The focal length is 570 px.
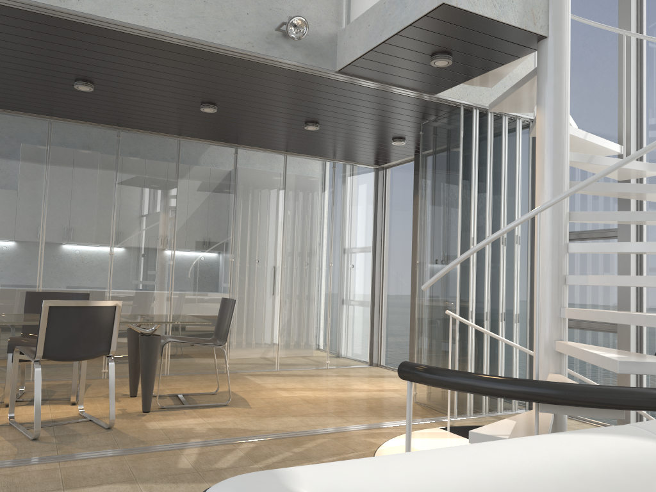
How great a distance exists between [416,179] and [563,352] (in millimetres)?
3944

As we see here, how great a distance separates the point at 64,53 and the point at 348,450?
345 centimetres

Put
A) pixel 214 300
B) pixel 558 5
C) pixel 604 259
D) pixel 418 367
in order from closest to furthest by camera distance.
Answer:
1. pixel 418 367
2. pixel 558 5
3. pixel 604 259
4. pixel 214 300

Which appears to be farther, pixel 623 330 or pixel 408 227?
pixel 408 227

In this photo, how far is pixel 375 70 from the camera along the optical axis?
13.9 ft

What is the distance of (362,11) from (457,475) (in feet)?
13.2

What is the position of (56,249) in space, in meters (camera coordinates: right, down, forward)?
(-2.80, 0.04, 5.87)

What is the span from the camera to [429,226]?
5.28 meters

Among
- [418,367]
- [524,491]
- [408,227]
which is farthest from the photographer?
[408,227]

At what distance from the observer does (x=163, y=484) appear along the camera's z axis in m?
3.02

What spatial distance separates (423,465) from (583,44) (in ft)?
16.0

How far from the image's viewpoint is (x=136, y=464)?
3.32 metres

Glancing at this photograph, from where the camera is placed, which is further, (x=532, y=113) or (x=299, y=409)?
(x=532, y=113)

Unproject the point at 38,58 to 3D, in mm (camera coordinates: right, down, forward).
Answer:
(-2161, -1400, 4245)

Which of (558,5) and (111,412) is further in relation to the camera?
(111,412)

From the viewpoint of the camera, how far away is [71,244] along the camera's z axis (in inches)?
233

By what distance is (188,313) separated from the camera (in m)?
6.47

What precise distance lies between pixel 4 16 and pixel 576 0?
4634 mm

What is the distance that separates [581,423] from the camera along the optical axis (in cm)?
474

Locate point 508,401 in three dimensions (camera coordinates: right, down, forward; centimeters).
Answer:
(162, 140, 512)

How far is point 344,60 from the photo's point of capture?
4.20 metres

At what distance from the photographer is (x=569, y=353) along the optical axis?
10.5ft

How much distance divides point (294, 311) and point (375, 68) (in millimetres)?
3671
